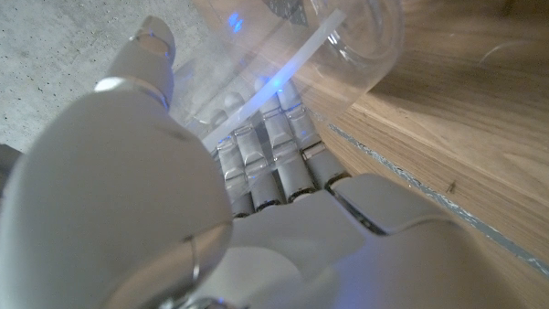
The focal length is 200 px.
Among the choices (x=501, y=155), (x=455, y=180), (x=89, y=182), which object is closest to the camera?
(x=89, y=182)

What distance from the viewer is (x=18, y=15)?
48.2 centimetres

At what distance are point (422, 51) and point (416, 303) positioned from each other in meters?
0.14

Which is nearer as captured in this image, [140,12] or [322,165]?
[322,165]

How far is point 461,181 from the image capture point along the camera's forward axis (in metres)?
0.18

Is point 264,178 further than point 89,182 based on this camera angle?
Yes

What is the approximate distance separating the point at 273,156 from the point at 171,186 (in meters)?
0.06

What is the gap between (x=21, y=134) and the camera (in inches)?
23.01

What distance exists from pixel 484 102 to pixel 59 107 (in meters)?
0.92

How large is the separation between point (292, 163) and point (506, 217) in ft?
0.60

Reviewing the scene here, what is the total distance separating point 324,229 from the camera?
2.44 inches

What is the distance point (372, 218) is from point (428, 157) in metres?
0.17

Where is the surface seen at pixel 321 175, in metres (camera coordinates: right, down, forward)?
(0.021, 0.009, 0.095)

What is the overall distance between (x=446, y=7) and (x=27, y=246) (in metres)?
0.17

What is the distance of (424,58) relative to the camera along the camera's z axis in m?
0.14

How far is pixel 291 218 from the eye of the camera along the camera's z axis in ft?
0.22

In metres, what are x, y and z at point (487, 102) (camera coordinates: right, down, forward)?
(0.118, -0.026, 0.122)

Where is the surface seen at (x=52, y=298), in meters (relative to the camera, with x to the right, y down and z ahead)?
(-0.042, 0.025, 0.035)

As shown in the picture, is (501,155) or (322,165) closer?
(322,165)

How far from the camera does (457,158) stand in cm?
16.8

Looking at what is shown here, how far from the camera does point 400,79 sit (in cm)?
16.3

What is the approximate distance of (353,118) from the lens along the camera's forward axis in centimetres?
26.8

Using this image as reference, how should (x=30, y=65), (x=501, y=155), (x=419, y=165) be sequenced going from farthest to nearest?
(x=30, y=65), (x=419, y=165), (x=501, y=155)
